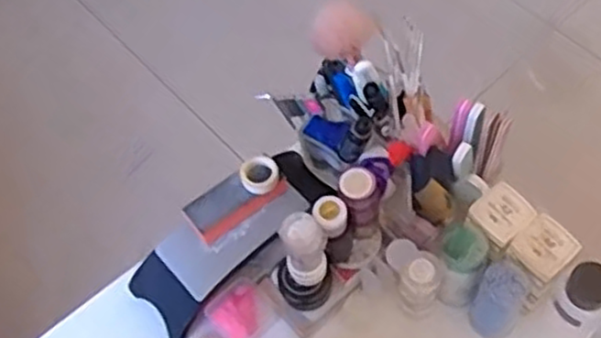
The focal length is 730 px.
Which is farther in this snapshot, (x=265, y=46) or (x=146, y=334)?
(x=265, y=46)

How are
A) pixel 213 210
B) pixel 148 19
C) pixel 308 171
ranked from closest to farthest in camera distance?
1. pixel 213 210
2. pixel 308 171
3. pixel 148 19

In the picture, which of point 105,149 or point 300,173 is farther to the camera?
point 105,149

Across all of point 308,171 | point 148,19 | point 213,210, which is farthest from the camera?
point 148,19

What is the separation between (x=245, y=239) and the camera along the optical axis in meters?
0.71

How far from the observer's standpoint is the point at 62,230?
242.1 cm

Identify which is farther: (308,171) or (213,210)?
(308,171)

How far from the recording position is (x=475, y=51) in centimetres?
239.4

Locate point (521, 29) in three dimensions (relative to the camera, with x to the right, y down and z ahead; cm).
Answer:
(71.9, -45.3, 232.3)

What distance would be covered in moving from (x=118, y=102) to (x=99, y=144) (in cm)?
15.2

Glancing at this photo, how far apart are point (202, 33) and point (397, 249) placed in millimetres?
1847

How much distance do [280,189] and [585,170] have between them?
0.81m

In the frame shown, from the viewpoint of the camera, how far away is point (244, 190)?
0.70 meters

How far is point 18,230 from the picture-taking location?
7.799 feet

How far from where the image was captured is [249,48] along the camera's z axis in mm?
2471

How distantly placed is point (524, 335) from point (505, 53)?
179.6cm

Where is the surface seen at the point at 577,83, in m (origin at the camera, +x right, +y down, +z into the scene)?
(0.879, -0.270, 2.262)

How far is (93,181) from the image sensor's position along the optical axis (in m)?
2.42

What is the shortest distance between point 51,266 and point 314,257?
196.4 centimetres

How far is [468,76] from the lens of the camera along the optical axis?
7.897ft

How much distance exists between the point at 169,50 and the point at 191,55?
0.07 m

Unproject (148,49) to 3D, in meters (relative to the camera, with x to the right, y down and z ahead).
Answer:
(-0.488, -0.385, 2.375)

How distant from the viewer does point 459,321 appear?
70.0cm
